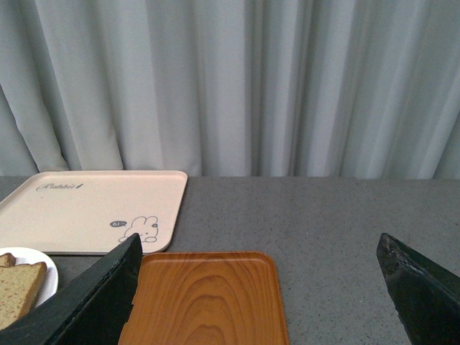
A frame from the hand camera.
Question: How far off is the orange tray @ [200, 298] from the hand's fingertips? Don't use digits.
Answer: Thirty-four centimetres

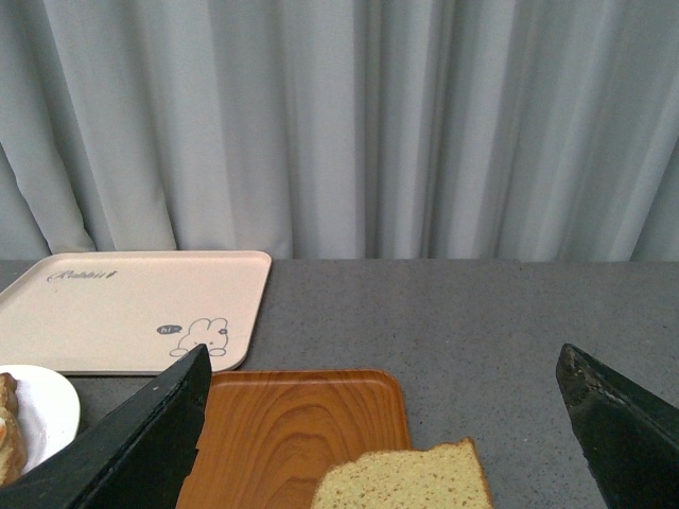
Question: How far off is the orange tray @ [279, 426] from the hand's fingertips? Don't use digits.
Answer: Thirty-six centimetres

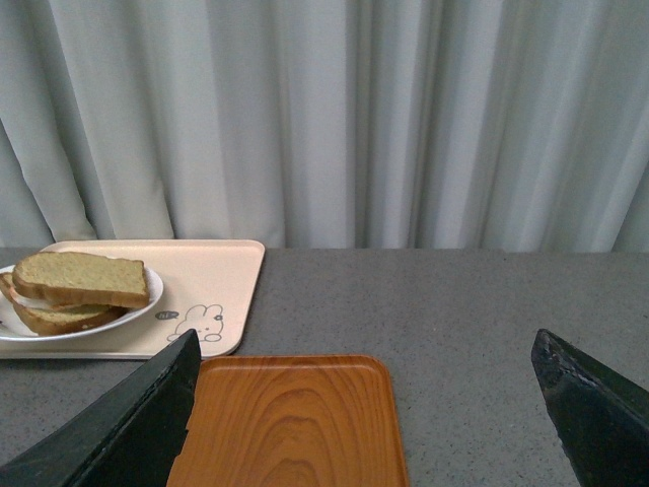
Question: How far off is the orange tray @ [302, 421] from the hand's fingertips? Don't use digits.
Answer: Thirty-four centimetres

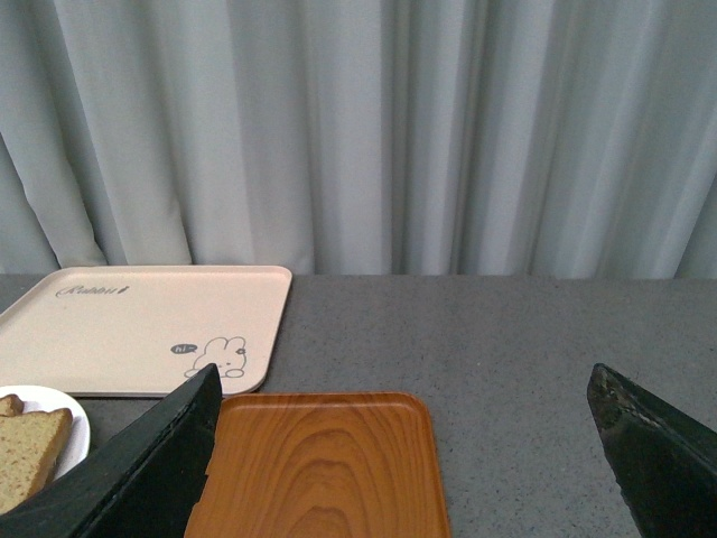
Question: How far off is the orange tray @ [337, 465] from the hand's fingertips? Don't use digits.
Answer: Thirty-four centimetres

